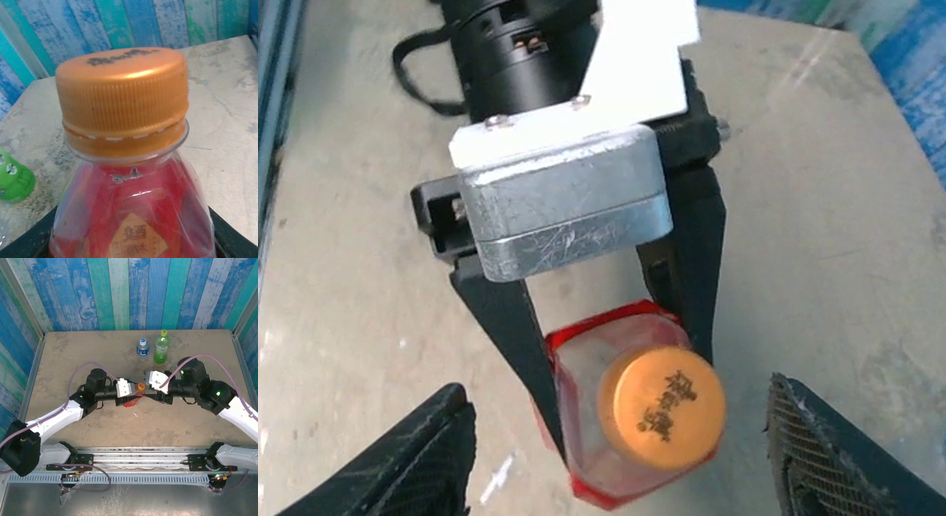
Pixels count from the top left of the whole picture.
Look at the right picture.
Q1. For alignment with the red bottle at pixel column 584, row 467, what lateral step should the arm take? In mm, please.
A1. Left by 10 mm.

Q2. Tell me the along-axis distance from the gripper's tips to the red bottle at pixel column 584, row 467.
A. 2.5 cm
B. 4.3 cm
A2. B

